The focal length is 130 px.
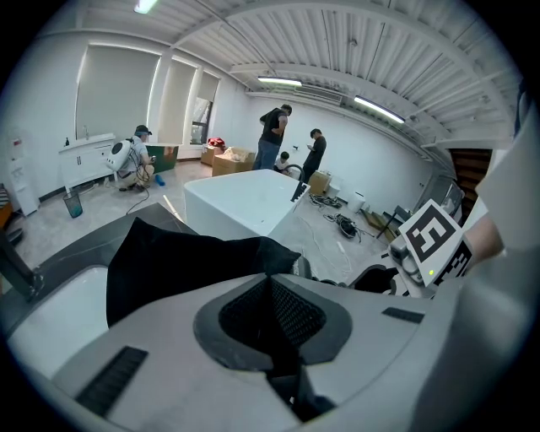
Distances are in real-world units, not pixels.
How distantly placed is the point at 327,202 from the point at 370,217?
1.513 metres

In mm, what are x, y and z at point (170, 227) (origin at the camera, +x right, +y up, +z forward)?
(-230, -36, 255)

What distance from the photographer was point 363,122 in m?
2.724

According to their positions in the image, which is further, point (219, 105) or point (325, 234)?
point (219, 105)

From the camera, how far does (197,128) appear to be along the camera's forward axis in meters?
3.175

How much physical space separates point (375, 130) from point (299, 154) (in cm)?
253.6

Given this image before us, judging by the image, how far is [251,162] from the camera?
9.301 feet

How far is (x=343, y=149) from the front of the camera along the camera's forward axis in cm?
332.1

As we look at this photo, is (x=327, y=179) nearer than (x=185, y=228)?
No

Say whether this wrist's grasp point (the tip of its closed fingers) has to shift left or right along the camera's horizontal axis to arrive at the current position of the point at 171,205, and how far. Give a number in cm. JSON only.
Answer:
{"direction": "left", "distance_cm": 128.4}

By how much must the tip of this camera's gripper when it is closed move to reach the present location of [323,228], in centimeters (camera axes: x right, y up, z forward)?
(96.6, -22.7, 200.8)

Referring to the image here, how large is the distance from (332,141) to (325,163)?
718 millimetres

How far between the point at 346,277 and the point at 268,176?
5.252 feet

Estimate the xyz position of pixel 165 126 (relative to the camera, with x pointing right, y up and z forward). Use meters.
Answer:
(-2.432, 2.056, 2.188)

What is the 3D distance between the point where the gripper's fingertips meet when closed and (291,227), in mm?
1831

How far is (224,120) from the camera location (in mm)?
3482

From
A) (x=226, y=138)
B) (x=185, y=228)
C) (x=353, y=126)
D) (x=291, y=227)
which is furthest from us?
(x=226, y=138)

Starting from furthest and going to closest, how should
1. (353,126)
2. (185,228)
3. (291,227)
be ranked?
1. (353,126)
2. (291,227)
3. (185,228)

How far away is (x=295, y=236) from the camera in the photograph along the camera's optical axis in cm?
173.7

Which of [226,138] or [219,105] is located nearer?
[219,105]

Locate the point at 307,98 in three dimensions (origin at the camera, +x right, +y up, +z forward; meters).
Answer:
(1.140, 3.294, 2.852)

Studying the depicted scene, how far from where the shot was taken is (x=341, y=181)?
3.608 metres

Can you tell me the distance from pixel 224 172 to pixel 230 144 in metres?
2.375

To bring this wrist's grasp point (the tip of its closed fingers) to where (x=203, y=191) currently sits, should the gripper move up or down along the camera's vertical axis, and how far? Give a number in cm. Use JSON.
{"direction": "up", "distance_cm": 20.2}

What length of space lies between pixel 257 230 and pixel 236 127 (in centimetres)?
469.4

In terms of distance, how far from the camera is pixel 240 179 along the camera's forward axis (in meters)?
1.229

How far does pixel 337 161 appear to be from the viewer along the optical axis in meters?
3.515
